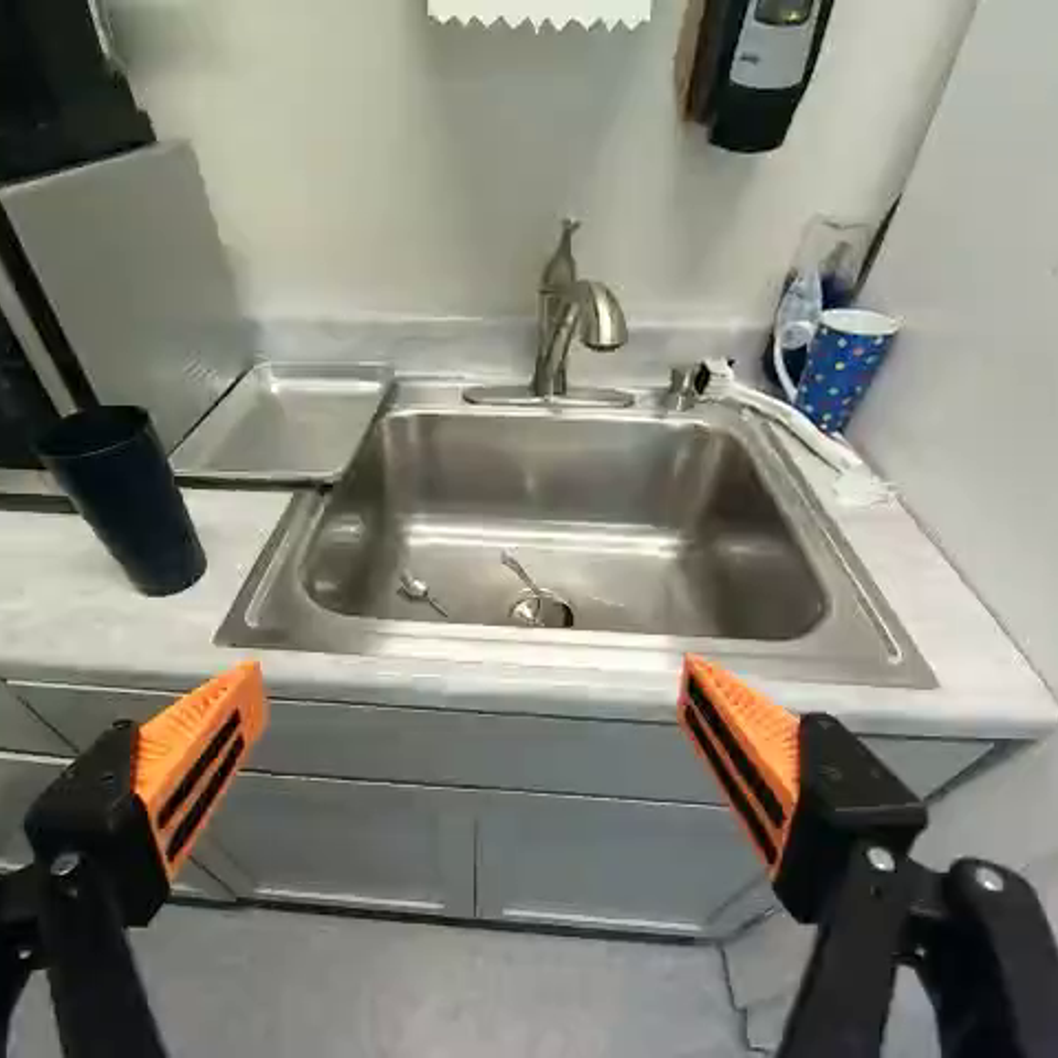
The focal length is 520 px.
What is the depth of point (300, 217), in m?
0.71
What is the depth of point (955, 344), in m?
0.51
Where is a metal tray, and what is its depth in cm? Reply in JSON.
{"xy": [287, 417], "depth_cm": 72.0}
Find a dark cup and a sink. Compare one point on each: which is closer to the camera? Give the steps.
Dark cup: at (131, 503), depth ~ 41.5 cm
Sink: at (671, 521), depth ~ 77.7 cm
Depths: 41.5 < 77.7
Closer: dark cup
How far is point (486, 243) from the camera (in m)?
0.72
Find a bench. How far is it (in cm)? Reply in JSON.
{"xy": [29, 605], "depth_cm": 48.5}
